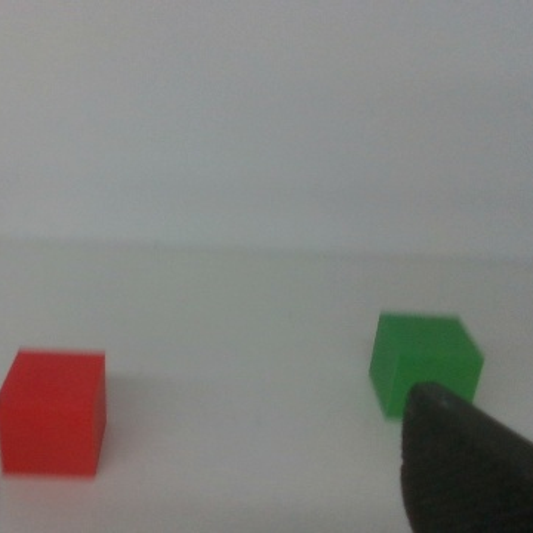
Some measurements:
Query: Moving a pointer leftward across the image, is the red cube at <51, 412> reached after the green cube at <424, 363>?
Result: Yes.
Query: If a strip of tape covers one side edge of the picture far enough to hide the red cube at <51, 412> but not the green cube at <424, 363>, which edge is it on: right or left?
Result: Left.
